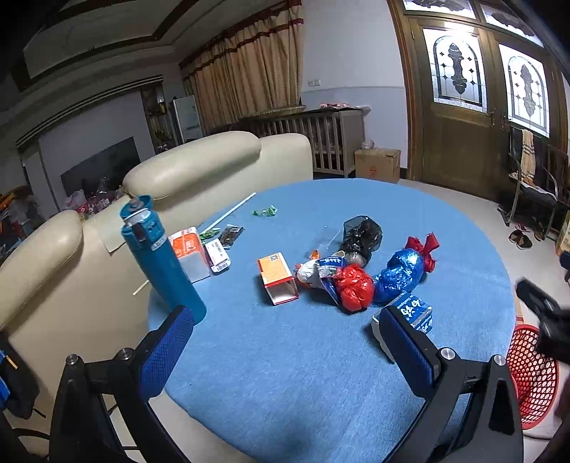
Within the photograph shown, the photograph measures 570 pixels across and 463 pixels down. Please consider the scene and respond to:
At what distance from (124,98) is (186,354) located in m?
4.430

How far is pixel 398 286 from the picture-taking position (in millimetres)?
298

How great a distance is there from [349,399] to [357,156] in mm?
2258

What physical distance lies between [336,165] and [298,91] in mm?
1301

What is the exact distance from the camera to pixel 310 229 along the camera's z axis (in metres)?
0.528

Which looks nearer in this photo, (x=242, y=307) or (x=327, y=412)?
(x=327, y=412)

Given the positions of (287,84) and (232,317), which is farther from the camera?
(287,84)

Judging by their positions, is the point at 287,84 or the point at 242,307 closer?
the point at 242,307

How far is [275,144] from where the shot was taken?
0.870 m

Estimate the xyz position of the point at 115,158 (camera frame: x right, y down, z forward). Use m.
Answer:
(-2.803, -1.435, 2.624)

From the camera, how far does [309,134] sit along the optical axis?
203.5 centimetres

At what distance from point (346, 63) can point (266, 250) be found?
102.60 inches

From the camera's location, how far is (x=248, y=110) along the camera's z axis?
292.4 centimetres

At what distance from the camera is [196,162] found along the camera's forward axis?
58.6cm

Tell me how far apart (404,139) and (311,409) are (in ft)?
8.604

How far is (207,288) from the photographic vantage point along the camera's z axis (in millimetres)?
411

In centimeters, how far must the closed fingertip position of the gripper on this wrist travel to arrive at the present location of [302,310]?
22.0

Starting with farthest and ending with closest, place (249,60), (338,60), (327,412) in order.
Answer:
(249,60) > (338,60) > (327,412)

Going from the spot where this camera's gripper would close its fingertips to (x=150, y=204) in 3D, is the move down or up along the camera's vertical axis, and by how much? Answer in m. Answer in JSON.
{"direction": "up", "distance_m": 0.092}

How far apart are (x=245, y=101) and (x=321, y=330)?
3.529 meters

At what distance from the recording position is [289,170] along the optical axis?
933mm

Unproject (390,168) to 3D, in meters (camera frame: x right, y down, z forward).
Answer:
(1.081, -0.768, 1.932)

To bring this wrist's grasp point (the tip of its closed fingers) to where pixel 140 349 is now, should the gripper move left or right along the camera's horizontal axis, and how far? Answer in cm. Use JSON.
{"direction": "left", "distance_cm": 5.5}

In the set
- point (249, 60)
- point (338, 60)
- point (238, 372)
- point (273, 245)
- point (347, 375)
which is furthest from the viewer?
point (249, 60)

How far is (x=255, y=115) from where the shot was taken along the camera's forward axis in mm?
2123

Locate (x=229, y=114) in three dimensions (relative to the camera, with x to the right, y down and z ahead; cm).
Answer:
(-93.0, -220.4, 315.6)

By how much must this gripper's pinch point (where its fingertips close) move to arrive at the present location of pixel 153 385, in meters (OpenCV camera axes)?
(-0.050, 0.019, -0.071)
